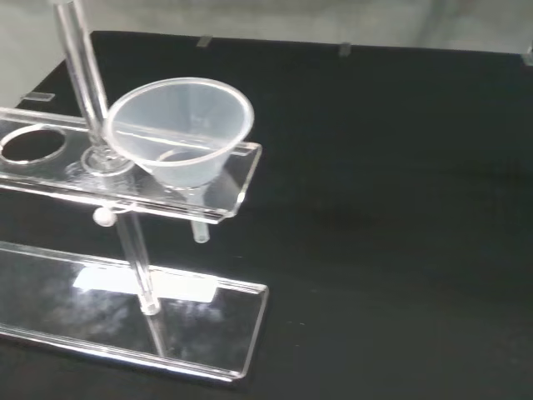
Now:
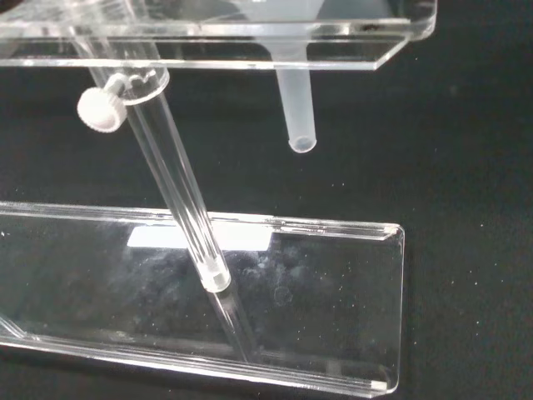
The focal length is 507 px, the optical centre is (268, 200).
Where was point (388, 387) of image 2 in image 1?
[240, 375]
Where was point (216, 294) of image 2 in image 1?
[149, 316]
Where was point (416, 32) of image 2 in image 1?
[227, 215]
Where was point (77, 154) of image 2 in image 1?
[67, 215]
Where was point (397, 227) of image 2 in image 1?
[265, 287]
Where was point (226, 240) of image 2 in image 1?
[160, 284]
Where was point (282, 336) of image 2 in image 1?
[185, 343]
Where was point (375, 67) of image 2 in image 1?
[216, 222]
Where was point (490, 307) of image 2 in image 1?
[305, 336]
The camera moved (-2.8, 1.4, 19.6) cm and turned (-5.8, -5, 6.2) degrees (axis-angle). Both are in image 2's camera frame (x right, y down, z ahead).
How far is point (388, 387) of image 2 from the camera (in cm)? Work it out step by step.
Same point in image 1: (240, 375)
Lens distortion: small
Corrected for the turn = (240, 375) rotated by (5.8, 5, -6.2) degrees = (300, 319)
Parallax in x = 300 - 388 = -88 px
Pixels from centre = 300 - 268 = 32 px
Depth = (focal length * move right - pixels from centre * move ahead) / parallax = (507 * (-2.8) - 32 * 19.6) / (-88) = (-1419.6 - 627.2) / (-88) = -2046.8 / (-88) = 23.3 cm
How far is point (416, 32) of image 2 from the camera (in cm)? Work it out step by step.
Same point in image 1: (227, 215)
Lens distortion: small
Corrected for the turn = (227, 215) rotated by (5.8, 5, -6.2) degrees = (270, 166)
Parallax in x = 270 - 416 = -146 px
Pixels from centre = 270 - 268 = 2 px
Depth = (focal length * move right - pixels from centre * move ahead) / parallax = (507 * (-2.8) - 2 * 19.6) / (-146) = (-1419.6 - 39.2) / (-146) = -1458.8 / (-146) = 10.0 cm
